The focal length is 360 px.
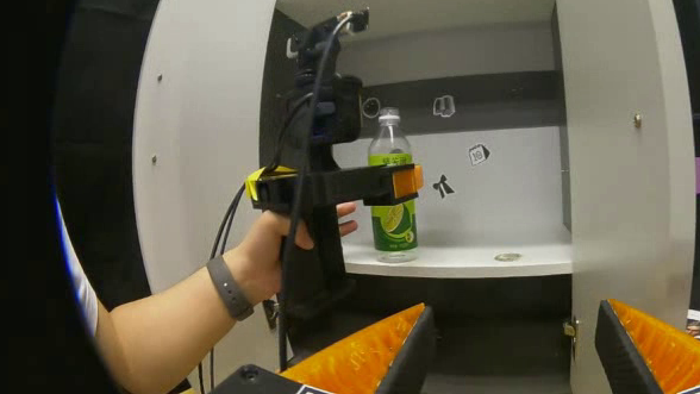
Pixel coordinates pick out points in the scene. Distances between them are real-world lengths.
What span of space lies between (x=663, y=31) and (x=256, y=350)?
710mm

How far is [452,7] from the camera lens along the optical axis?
23.70 inches

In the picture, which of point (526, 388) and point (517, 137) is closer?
point (526, 388)

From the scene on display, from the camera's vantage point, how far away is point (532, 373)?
1.408 feet

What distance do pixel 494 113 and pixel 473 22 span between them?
24.3 centimetres

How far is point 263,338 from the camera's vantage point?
59.9 cm

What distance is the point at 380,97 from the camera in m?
0.841

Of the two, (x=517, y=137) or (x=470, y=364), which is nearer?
(x=470, y=364)

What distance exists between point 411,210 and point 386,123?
16.4cm

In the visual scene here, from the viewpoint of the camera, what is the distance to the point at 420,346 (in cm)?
13.0

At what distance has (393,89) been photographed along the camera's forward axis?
2.698 ft

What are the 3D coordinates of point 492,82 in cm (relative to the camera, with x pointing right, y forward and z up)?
(29.4, 70.4, 28.5)

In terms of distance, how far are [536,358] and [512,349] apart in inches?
2.23

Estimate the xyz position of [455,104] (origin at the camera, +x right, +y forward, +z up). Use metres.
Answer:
(0.225, 0.753, 0.234)

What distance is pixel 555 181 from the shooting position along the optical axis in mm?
666

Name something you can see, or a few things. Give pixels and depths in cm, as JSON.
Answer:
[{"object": "dark wristband", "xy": [227, 287], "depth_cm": 31.8}]

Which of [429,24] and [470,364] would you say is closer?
[470,364]

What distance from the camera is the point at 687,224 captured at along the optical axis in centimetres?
10.8
